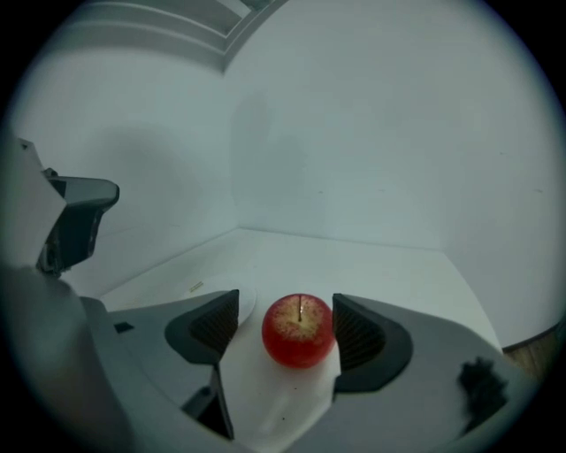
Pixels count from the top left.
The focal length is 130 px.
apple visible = YES
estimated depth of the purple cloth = No purple cloth in this image
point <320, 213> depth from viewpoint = 412 millimeters
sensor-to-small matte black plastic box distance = Not in view
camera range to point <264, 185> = 490 millimeters
